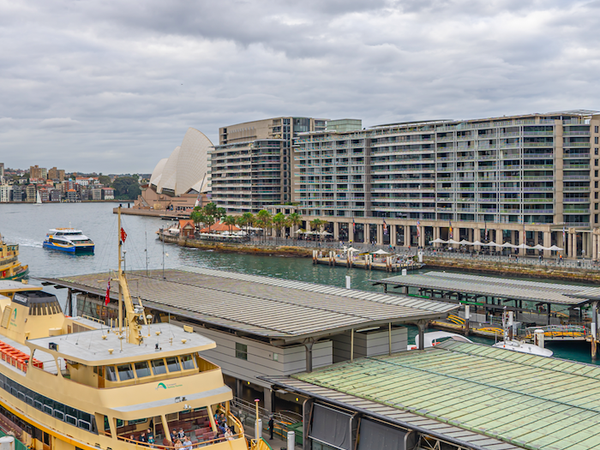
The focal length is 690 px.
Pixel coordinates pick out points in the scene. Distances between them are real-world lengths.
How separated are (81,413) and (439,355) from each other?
19380 mm

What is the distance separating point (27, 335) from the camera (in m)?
38.9

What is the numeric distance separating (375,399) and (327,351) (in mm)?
7161

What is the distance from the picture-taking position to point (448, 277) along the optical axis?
7429cm

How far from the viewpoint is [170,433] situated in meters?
27.1

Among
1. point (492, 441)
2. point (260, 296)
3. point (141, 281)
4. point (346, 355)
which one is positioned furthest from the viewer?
point (141, 281)

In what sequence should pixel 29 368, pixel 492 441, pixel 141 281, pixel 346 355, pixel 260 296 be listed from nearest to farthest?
pixel 492 441
pixel 29 368
pixel 346 355
pixel 260 296
pixel 141 281

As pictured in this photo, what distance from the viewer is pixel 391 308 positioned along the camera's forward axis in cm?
4212

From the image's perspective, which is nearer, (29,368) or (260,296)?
(29,368)

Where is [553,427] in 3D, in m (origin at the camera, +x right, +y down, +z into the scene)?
(9.58, 7.66, 25.79)

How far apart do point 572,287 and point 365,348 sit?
3538 cm

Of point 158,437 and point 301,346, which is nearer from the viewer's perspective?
point 158,437

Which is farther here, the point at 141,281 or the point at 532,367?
the point at 141,281

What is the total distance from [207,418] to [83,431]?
16.0ft

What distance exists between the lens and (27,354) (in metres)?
35.1

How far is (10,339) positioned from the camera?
40.7 metres

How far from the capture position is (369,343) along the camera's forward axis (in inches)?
1495

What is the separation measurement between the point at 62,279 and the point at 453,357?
3720 centimetres

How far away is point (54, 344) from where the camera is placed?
29.8 m

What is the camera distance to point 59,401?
2921 centimetres

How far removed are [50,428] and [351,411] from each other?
12.9m

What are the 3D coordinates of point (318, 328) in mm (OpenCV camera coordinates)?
(959, 5260, 34907)

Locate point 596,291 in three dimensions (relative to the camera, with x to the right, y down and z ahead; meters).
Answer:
(25.05, 5.62, 57.29)
